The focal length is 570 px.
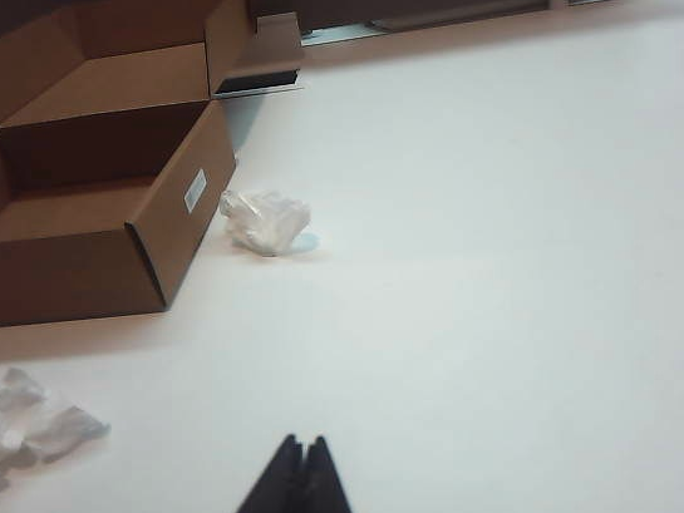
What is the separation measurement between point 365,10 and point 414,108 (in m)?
0.23

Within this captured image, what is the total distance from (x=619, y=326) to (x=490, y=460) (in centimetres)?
10.0

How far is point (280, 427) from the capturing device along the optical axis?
266mm

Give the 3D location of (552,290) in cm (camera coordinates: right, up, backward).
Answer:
(11.4, -1.8, -30.6)

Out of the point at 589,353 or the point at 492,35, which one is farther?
the point at 492,35

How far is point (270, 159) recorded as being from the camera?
490 millimetres

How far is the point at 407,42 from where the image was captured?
27.08 inches

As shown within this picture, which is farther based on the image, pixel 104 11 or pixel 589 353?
pixel 104 11

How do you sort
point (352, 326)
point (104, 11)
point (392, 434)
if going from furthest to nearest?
point (104, 11) > point (352, 326) > point (392, 434)

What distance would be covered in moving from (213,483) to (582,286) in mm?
208

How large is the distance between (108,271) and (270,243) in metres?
0.10

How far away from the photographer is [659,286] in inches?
11.61

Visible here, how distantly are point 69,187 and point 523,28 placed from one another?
0.52 metres

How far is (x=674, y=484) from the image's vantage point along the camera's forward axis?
21.4cm

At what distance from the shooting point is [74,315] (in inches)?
13.89

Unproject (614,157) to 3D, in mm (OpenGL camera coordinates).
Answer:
(195, 71, -402)

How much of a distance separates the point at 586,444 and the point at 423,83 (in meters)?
0.42

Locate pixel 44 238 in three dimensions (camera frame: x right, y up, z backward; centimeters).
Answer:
(-16.2, 1.0, -31.7)

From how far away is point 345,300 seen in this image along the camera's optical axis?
0.33 m

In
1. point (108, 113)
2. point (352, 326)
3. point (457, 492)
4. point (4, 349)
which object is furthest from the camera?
point (108, 113)

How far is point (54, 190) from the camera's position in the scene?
0.51 meters

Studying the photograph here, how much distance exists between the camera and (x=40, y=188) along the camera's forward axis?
51.4cm

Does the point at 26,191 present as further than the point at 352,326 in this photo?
Yes
